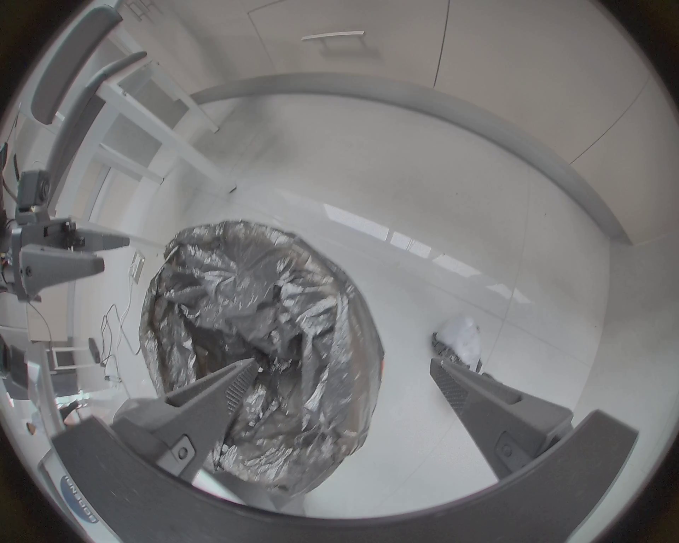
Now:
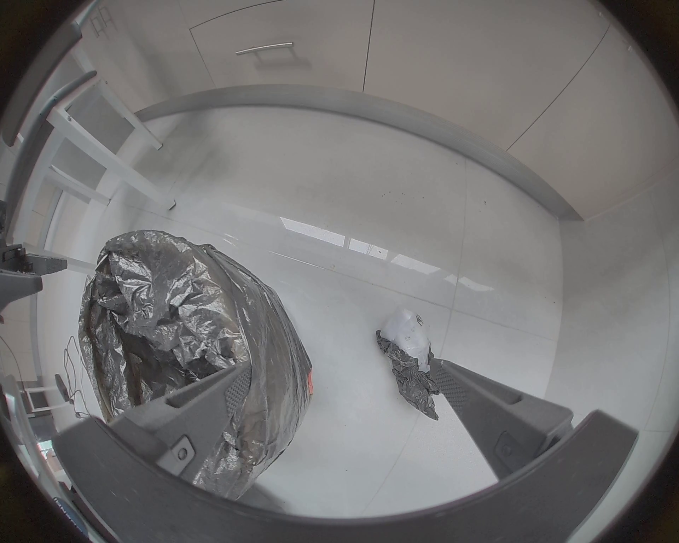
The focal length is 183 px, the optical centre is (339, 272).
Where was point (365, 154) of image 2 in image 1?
[432, 153]
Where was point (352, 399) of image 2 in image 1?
[396, 395]
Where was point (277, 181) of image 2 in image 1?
[343, 173]
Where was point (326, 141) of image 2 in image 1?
[393, 136]
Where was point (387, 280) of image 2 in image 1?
[448, 284]
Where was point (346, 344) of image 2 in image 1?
[401, 342]
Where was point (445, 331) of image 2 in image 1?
[494, 341]
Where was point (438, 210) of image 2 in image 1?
[501, 219]
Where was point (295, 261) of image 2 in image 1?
[360, 255]
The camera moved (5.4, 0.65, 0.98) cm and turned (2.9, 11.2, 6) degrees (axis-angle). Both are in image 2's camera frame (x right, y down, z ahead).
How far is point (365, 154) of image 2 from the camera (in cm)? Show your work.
Same point in image 1: (432, 153)
Lens distortion: too large to triangulate
Depth ≈ 41.2 cm
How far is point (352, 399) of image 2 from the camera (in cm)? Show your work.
Same point in image 1: (396, 395)
Lens distortion: too large to triangulate
Depth ≈ 31.0 cm
